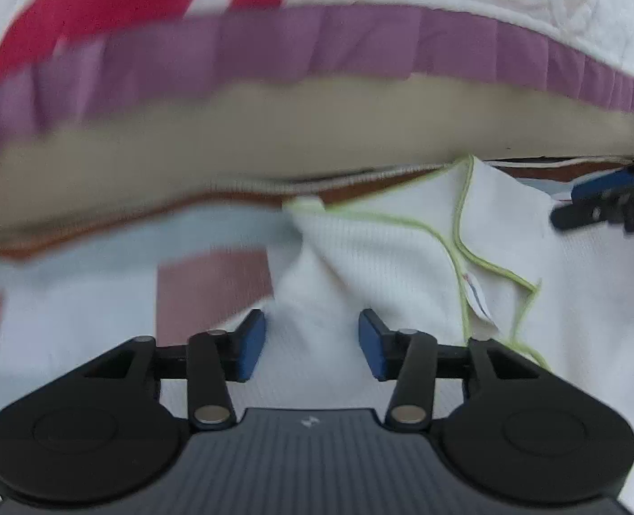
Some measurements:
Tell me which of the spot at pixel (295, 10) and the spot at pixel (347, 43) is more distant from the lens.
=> The spot at pixel (347, 43)
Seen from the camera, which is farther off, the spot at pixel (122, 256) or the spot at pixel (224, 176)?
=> The spot at pixel (224, 176)
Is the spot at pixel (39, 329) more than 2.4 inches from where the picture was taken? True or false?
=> True
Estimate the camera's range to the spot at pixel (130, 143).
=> 7.1 inches
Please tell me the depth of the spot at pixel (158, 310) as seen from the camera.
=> 6.6 inches
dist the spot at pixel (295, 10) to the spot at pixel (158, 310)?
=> 7.1 inches
